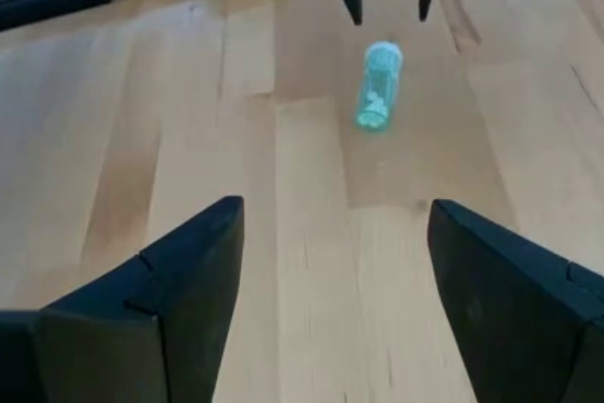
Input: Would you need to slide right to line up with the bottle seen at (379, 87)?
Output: yes
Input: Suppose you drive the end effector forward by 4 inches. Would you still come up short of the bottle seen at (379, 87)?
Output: yes
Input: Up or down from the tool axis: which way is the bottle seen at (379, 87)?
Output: down
